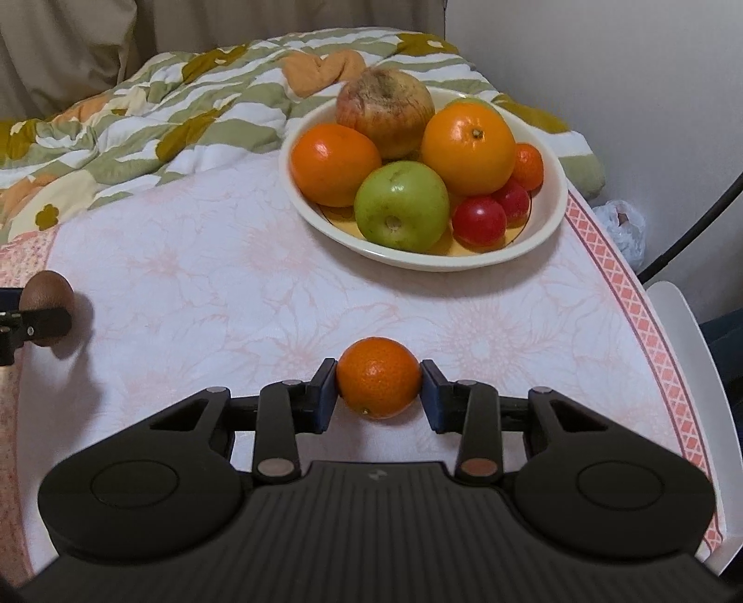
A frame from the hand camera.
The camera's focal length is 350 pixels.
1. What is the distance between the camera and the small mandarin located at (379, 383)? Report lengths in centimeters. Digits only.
12.4
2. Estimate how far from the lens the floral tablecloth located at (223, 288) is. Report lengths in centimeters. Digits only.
20.1
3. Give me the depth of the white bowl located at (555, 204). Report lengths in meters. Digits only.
0.197
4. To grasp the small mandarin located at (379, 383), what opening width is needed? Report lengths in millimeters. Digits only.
33
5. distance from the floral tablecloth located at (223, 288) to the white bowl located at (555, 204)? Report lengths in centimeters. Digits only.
21.7
